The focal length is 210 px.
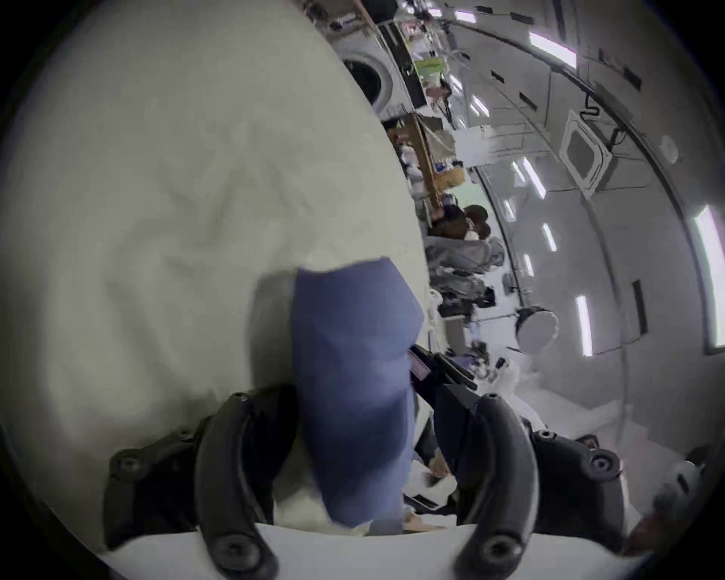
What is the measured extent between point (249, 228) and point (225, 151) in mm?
45

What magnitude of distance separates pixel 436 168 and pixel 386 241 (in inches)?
67.80

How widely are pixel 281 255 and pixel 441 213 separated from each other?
1721 millimetres

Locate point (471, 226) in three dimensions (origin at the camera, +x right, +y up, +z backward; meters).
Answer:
(0.878, 0.519, -1.557)

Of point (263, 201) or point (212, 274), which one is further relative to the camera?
point (263, 201)

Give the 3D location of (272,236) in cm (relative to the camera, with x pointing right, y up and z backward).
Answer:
(-5.0, 3.0, -11.0)

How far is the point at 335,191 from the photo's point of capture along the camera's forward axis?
195 millimetres

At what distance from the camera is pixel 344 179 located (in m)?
0.22

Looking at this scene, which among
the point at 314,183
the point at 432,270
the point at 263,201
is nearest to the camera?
the point at 263,201

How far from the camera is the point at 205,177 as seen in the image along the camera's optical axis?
70mm

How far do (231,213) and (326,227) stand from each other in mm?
91

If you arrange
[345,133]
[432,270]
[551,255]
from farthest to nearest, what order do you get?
[551,255] → [432,270] → [345,133]

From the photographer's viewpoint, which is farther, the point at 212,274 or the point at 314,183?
the point at 314,183

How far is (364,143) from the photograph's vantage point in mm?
347

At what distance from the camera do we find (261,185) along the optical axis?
0.343ft

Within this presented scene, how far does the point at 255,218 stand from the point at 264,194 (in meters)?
0.02

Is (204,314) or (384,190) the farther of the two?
(384,190)

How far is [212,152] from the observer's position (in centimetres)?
7.3

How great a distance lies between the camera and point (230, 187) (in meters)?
0.08

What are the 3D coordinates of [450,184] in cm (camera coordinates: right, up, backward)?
(71.0, 85.7, -151.4)

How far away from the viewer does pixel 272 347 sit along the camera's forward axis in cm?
10.0

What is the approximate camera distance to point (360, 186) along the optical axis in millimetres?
271

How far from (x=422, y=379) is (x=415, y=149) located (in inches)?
58.71
